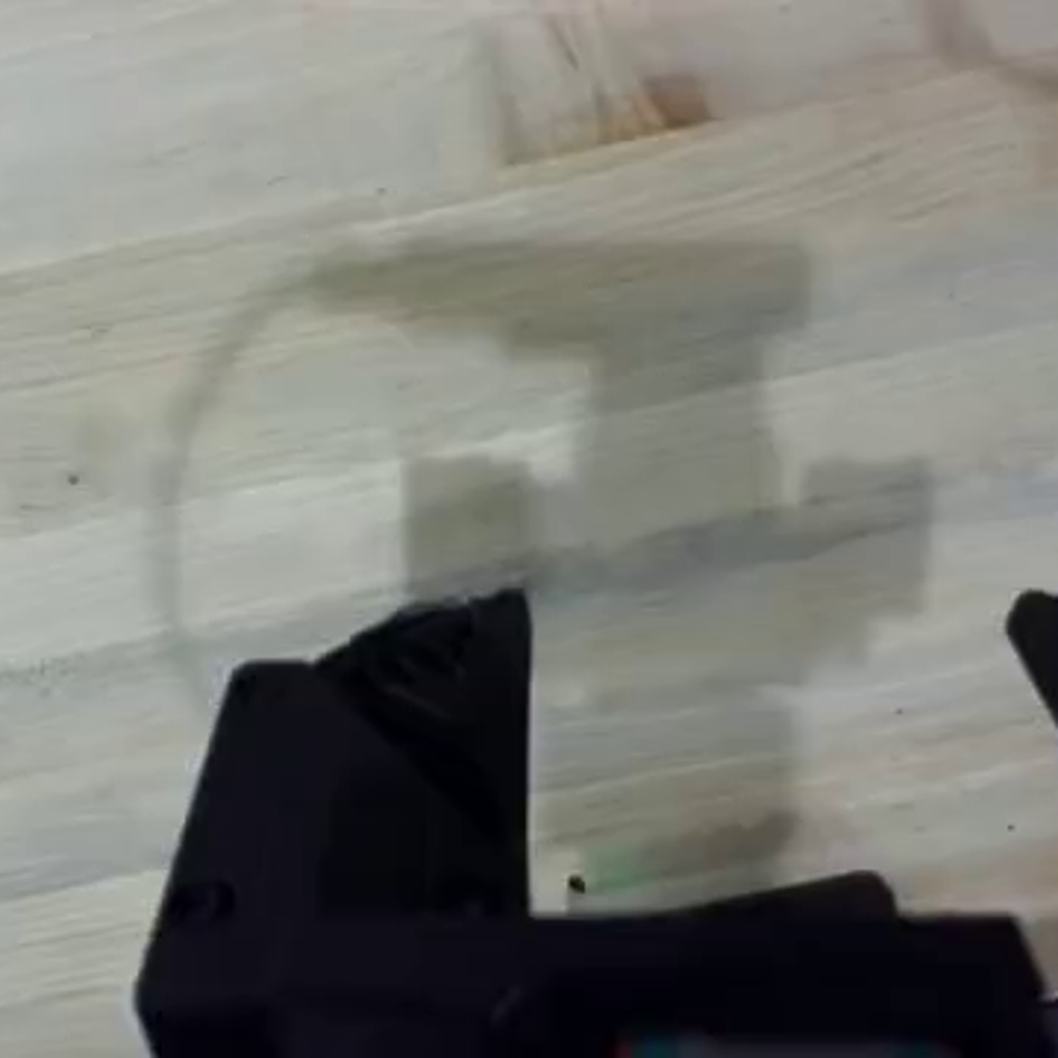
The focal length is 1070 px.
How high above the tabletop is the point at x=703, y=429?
0.0 inches
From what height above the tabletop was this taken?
15.4 inches
